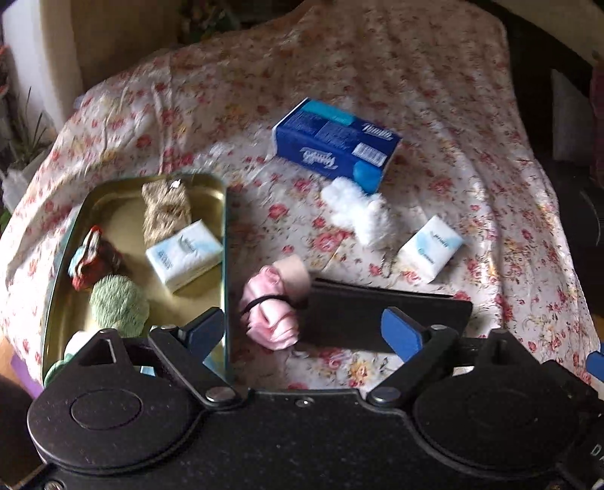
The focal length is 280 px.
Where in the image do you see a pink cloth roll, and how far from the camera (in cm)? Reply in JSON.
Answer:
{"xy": [270, 311], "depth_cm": 23.4}

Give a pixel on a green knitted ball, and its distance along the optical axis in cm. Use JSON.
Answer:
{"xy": [119, 303], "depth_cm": 19.9}

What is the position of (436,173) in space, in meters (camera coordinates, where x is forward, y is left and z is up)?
(0.393, -0.203, 0.111)

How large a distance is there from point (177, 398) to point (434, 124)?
57.8cm

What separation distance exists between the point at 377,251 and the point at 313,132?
0.540ft

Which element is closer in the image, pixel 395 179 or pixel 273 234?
pixel 273 234

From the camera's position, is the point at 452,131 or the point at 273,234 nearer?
the point at 273,234

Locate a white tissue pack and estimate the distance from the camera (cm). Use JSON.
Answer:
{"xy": [185, 254], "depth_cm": 25.7}

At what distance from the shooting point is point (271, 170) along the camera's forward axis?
36.4cm

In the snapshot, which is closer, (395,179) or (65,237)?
(65,237)

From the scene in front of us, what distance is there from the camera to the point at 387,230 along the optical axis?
0.970ft

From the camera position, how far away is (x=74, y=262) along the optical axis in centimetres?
21.2

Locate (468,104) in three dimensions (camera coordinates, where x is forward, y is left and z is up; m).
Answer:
(0.549, -0.405, 0.350)

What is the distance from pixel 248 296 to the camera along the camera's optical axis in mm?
248

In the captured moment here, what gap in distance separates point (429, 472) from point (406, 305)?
20.8 centimetres

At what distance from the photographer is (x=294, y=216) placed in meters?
0.336

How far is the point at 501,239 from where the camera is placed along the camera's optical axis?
32.6cm

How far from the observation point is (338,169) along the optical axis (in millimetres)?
340

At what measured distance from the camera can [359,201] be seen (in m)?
0.316

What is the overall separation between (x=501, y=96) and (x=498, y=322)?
28.22 inches

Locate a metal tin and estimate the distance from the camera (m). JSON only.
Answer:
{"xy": [215, 181], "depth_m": 0.325}
